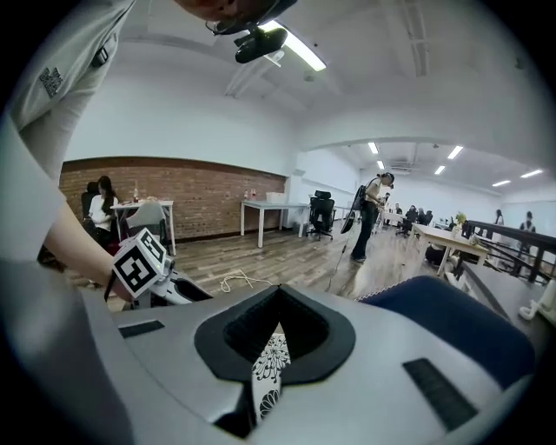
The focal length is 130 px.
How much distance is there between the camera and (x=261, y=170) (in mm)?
2733

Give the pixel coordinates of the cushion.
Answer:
(268, 370)

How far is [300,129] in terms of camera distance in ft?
9.611

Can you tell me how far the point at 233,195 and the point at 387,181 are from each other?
9.292ft

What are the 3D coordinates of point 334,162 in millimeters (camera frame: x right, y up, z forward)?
(2126, 2281, 4578)

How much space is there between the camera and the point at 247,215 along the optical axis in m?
2.869

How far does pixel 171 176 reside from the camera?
5.701 feet

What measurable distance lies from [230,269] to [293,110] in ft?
12.398

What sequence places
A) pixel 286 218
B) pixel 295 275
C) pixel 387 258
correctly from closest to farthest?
1. pixel 295 275
2. pixel 387 258
3. pixel 286 218

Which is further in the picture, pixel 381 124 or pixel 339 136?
pixel 339 136

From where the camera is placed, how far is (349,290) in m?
1.269

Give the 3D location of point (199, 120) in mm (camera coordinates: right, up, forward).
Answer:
(-1352, 1707, 1688)

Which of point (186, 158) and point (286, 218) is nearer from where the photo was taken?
point (186, 158)

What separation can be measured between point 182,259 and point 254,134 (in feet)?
8.535

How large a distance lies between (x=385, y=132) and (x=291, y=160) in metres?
2.166

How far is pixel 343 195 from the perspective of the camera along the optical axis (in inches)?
222.01

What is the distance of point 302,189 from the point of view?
12.578 feet

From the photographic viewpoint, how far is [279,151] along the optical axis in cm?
288.0
